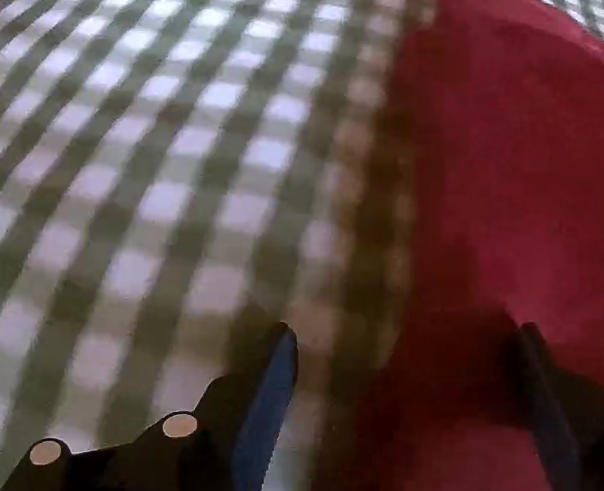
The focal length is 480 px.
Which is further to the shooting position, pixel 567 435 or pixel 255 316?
pixel 255 316

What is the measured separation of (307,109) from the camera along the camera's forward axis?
0.613 ft

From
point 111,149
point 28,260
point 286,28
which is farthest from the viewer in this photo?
point 286,28

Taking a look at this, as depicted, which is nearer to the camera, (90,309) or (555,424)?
(555,424)

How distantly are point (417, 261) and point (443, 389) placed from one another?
0.122 feet

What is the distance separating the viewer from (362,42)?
220mm

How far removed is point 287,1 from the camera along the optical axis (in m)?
0.233

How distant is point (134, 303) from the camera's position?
0.132m

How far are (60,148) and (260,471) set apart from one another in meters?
0.135

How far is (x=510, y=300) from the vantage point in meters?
0.120

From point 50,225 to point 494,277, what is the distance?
13.7cm

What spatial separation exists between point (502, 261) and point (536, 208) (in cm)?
2.4

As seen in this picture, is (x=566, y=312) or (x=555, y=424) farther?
(x=566, y=312)

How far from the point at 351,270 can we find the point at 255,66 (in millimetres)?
105

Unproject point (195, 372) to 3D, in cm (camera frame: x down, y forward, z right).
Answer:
(3.4, 12.4, -2.9)

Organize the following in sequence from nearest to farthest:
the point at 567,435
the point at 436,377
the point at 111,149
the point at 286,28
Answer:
the point at 567,435 < the point at 436,377 < the point at 111,149 < the point at 286,28

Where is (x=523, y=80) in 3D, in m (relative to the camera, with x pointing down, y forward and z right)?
(-0.065, 0.165, 0.085)

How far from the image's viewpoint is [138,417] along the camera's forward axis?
0.115 metres

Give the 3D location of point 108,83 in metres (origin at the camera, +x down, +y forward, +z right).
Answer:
(-0.065, 0.182, -0.084)

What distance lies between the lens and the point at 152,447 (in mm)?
76

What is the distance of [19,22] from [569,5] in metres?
0.373

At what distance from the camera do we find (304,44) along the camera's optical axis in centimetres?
21.3

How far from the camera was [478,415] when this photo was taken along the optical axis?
4.10 inches
